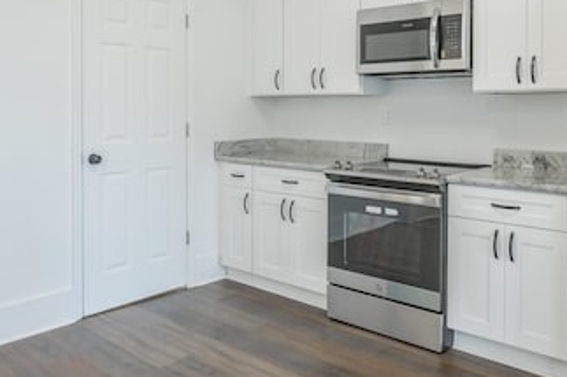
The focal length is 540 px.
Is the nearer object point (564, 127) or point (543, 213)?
point (543, 213)

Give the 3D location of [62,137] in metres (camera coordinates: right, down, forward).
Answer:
(-1.28, -0.32, 3.37)

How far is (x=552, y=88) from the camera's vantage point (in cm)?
270

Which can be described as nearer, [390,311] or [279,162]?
[390,311]

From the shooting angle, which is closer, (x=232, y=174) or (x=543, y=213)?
(x=543, y=213)

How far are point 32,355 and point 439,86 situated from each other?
9.16 feet

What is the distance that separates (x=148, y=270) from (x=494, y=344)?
89.3 inches

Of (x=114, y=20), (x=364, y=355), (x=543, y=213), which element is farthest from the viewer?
(x=114, y=20)

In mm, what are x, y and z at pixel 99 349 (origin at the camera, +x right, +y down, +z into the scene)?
(-951, 833, 3144)

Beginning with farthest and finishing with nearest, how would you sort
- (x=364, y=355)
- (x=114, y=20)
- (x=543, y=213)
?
(x=114, y=20) > (x=364, y=355) > (x=543, y=213)

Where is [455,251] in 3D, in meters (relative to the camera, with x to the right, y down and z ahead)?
(0.91, 0.33, 2.83)

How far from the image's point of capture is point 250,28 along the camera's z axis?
4284 millimetres

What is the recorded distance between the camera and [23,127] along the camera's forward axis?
3216 millimetres

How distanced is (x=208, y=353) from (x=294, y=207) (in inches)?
41.7

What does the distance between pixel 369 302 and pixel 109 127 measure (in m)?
1.94

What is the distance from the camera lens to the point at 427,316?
2.94 meters

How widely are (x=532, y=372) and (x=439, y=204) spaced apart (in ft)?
3.03

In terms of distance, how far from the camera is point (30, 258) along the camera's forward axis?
3.34 metres

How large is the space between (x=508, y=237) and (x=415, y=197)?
53cm

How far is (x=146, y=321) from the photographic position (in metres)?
3.49

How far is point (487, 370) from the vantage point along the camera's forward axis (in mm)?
2723

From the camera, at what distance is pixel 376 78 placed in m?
3.68

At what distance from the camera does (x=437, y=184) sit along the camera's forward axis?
2.80 m
